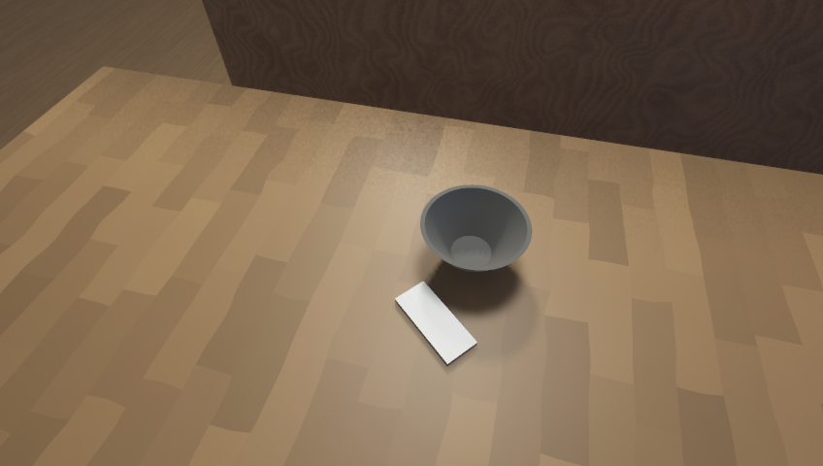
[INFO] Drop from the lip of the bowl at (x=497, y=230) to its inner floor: 4 centimetres
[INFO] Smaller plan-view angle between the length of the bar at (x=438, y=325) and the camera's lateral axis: 54 deg
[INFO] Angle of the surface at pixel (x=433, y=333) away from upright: 90 deg
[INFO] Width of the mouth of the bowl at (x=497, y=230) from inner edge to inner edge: 8 centimetres
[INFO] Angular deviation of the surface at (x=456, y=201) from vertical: 32 deg
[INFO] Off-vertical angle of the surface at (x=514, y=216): 31 deg
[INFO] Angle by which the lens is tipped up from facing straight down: 39 deg
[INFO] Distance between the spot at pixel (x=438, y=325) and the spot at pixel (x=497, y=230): 10 centimetres
